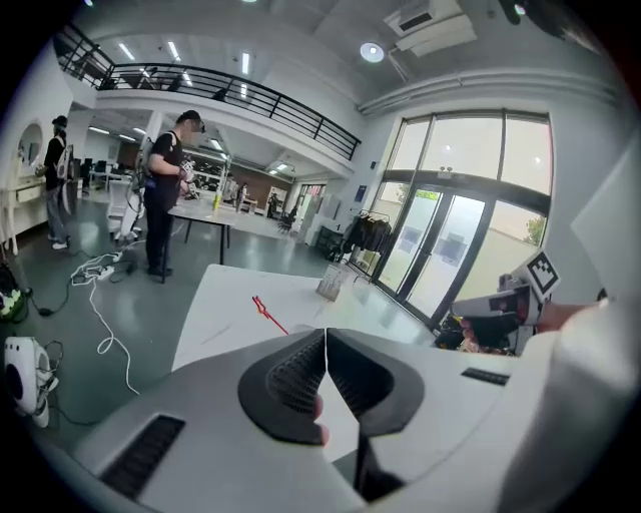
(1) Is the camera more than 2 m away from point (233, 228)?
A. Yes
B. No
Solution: A
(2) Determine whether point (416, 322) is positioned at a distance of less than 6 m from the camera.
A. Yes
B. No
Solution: A
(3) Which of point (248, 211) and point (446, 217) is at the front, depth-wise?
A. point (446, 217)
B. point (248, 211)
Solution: A
